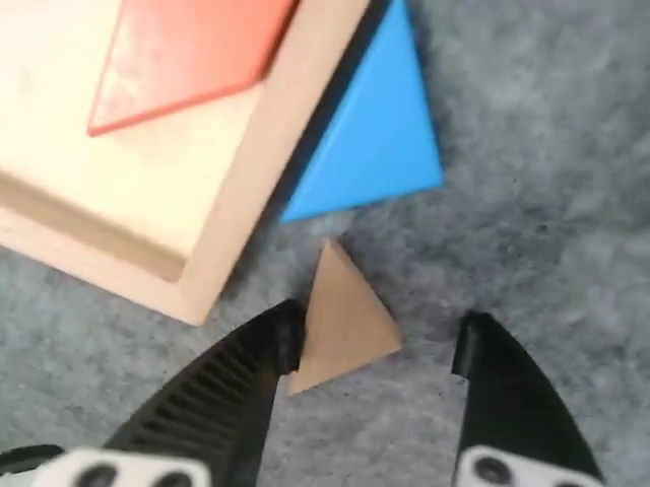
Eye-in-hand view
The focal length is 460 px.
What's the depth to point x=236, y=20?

around 8.6 centimeters

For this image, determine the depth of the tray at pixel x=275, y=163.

around 10.0 centimeters

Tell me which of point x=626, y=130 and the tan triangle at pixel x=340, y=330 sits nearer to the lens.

point x=626, y=130

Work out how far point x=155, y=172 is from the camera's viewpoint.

around 11.0 centimeters

